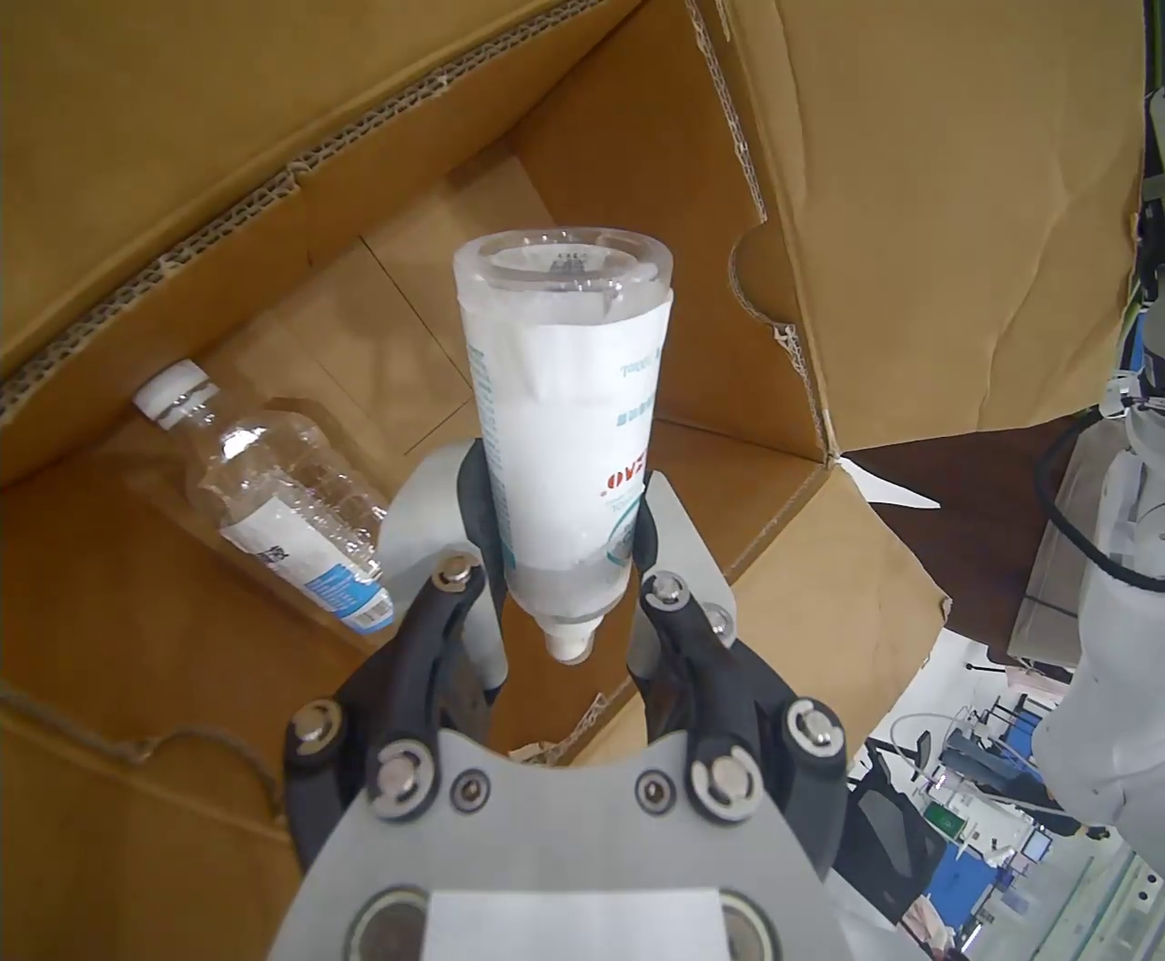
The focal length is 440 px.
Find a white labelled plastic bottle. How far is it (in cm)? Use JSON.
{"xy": [564, 383], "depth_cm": 8.2}
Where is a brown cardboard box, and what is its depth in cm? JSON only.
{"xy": [228, 119], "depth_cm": 8.0}
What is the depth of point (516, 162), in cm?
26.1
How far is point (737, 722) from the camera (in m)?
0.07
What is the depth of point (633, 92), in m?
0.17
